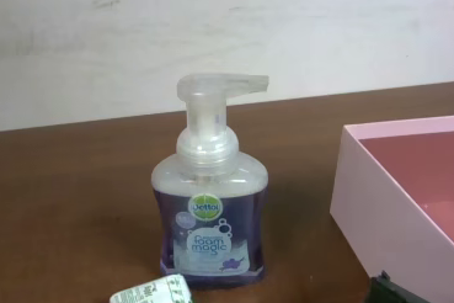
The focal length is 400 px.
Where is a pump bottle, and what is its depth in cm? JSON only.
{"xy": [209, 189], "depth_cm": 26.5}
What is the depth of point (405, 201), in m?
0.247
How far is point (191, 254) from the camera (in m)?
0.299
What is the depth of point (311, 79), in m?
0.623
